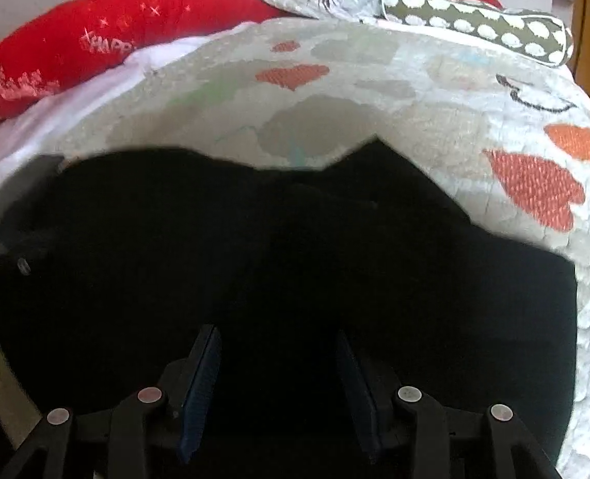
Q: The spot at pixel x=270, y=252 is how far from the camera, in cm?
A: That's 15.1 centimetres.
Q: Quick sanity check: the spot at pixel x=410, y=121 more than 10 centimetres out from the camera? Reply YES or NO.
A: YES.
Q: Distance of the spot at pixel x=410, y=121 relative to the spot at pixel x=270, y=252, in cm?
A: I get 18.8 centimetres.
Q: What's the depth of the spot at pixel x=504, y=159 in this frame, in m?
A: 0.206 metres.
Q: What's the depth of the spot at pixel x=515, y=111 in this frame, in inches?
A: 10.0 inches or so.
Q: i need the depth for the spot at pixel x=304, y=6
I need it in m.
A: Close to 0.554 metres.
